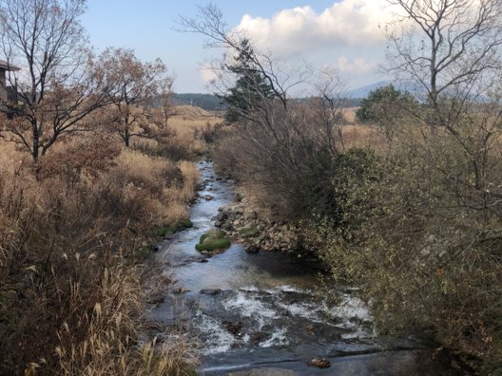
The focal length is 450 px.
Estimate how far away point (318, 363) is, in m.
6.72
